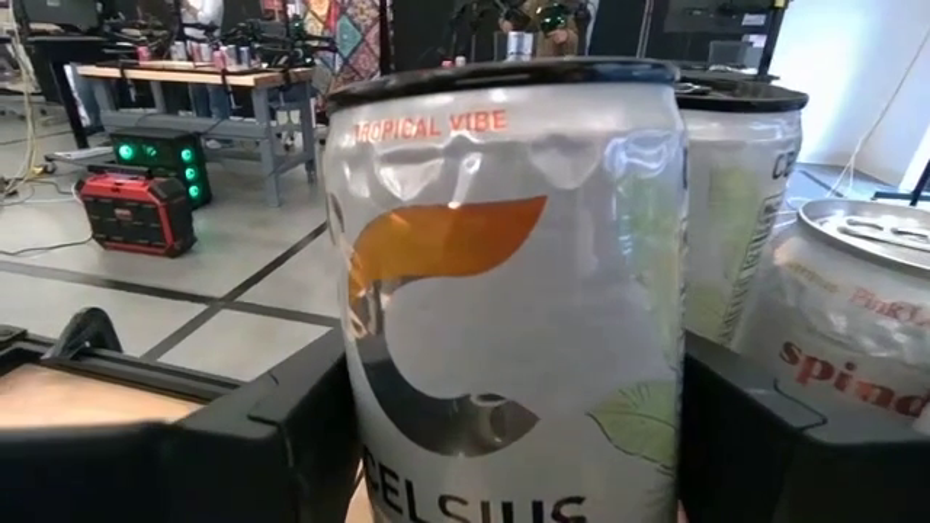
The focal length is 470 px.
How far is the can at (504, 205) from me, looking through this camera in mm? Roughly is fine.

60

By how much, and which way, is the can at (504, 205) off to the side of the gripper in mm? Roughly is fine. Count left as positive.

5

